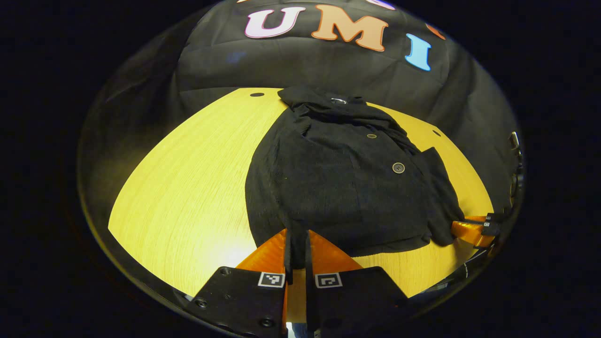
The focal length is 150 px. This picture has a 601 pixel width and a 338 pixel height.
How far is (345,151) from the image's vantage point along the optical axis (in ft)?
0.69

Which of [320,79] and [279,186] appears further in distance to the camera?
[320,79]

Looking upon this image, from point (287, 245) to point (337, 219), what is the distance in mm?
60

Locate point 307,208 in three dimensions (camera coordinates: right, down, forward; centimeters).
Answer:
(0.7, 4.3, 14.5)

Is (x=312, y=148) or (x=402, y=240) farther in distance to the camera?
(x=312, y=148)

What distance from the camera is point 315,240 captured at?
0.11 metres

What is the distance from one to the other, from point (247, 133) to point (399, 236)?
29.1 centimetres

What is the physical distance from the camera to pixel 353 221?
5.40 inches

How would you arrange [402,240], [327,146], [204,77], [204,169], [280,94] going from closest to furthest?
1. [402,240]
2. [204,169]
3. [327,146]
4. [280,94]
5. [204,77]

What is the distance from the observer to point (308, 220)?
0.14m

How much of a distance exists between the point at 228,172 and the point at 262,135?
10.1cm

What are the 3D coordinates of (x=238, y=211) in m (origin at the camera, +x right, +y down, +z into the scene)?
(-0.065, 0.049, 0.143)

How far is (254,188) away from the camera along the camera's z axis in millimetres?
162

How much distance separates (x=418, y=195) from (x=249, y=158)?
0.804ft

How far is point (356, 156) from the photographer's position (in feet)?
0.66

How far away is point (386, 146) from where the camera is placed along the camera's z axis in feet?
0.75

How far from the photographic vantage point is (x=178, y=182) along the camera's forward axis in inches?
6.10
